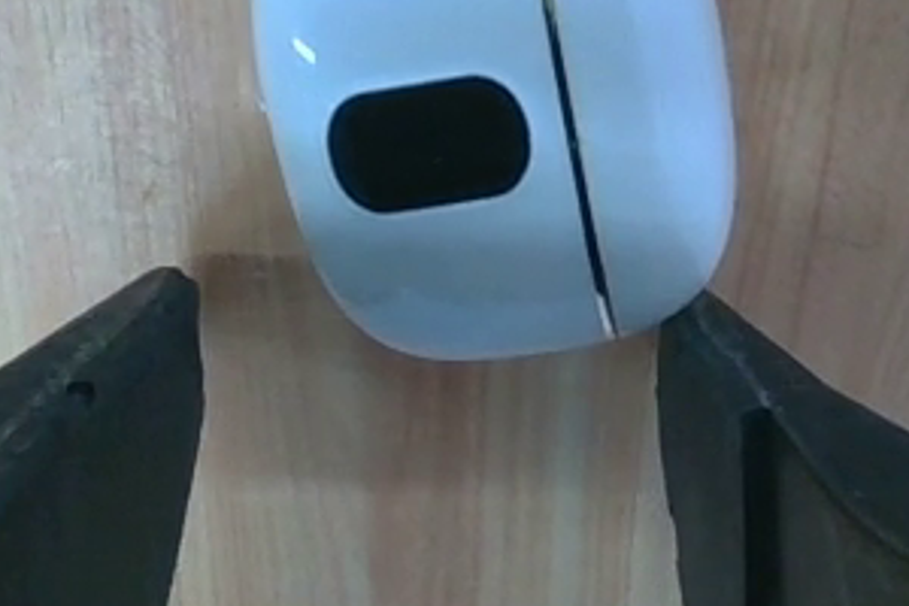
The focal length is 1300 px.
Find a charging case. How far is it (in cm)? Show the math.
Pixel: (486, 25)
Edge pixels: (273, 135), (721, 45)
Span in pixels = √((721 - 273)² + (135 - 45)²) = 457 px
Real span ≈ 4.3 cm
Distance from the camera = focal length · real span / span in pixels = 1300 · 4.3 / 457 = 12.2 cm
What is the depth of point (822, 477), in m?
0.087
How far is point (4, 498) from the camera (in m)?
0.088
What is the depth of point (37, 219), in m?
0.151
